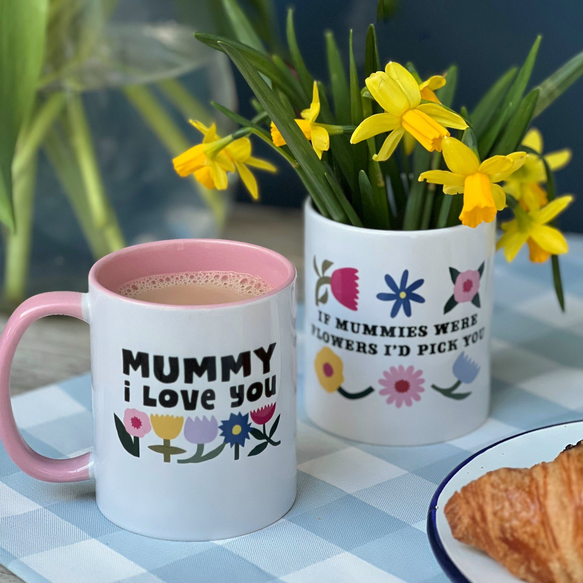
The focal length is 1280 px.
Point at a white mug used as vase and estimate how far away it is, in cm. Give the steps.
Position in the image: (397, 331)
Opposite edges: (390, 231), (404, 445)
Span in pixels = sqrt((404 - 390)^2 + (445 - 231)^2) = 214 px
Physical span ≈ 9.8 cm
Depth = focal length * physical span / span in pixels = 1280 * 9.8 / 214 = 58.6 cm
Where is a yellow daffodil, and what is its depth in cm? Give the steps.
Position in the image: (404, 113)
Opposite edges: (366, 86), (448, 135)
Span in pixels = sqrt((448 - 366)^2 + (135 - 86)^2) = 96 px
Physical span ≈ 3.9 cm
Depth = focal length * physical span / span in pixels = 1280 * 3.9 / 96 = 52.0 cm
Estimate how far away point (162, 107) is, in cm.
77.4
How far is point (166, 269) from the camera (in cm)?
55.3
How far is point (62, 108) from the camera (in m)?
0.731
